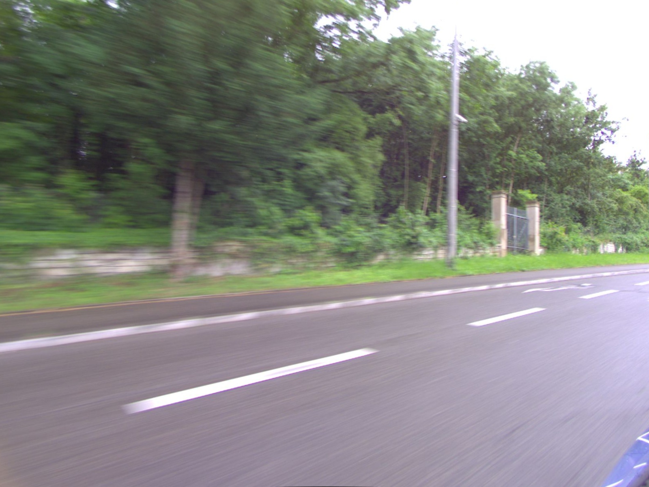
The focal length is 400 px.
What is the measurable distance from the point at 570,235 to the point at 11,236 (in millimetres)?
33662

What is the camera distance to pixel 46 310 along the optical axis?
7.79m

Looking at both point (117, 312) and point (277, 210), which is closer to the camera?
point (117, 312)

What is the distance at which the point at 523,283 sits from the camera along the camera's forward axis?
14472 mm

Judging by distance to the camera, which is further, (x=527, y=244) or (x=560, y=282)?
(x=527, y=244)

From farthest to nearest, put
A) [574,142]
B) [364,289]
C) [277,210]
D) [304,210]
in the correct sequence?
1. [574,142]
2. [304,210]
3. [277,210]
4. [364,289]

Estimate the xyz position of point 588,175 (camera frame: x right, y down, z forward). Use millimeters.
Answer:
(24818, -6195, 37640)

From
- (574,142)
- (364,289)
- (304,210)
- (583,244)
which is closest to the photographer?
(364,289)

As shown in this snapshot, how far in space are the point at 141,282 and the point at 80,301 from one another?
1787 mm

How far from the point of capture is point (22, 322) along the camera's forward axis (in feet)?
21.9

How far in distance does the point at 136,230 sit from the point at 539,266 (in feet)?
61.1

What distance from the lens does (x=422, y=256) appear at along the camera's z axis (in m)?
18.6

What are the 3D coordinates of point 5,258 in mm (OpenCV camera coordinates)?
(-7088, 318, 9001)

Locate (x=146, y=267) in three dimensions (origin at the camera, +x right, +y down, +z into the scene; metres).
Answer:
(-4.83, 0.63, 10.93)

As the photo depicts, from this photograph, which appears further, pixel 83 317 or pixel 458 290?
pixel 458 290

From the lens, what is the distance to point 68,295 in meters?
8.34

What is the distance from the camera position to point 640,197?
4615 centimetres

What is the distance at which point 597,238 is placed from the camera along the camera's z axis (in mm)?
32928

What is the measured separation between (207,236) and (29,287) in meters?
4.45

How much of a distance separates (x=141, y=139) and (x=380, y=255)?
34.5 feet

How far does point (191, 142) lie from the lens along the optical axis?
872cm

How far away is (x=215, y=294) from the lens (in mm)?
10016

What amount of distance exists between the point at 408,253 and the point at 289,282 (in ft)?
25.5
